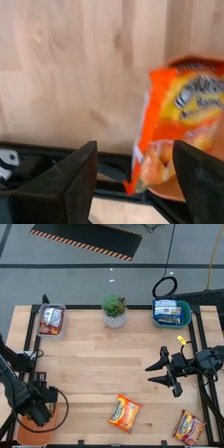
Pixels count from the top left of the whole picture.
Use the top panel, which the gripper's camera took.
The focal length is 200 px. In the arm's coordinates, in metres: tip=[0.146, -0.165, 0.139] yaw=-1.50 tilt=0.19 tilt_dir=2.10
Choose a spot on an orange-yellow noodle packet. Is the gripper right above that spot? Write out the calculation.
Orange-yellow noodle packet: at (185, 118)
Going straight down, the gripper lands at: (148, 77)
Offset right in the picture ≈ 0.037 m
Offset up in the picture ≈ -0.016 m
Picture right, in the arm's axes = (cos(yaw), sin(yaw)) = (cos(-1.50), sin(-1.50)) = (0.071, -0.997)
Picture up, in the arm's axes = (-sin(yaw), cos(yaw)) = (0.997, 0.071)
Move = offset right × picture right + offset up × picture up = 0.037 × (0.071, -0.997) + (-0.016) × (0.997, 0.071) = (-0.013, -0.038) m
New position = tip + move = (0.146, -0.165) + (-0.013, -0.038) = (0.133, -0.203) m
Distance to move = √((-0.013)² + (-0.038)²) = 0.040 m
Lined up (within 0.02 m)? 0.040 ≥ 0.02, so no
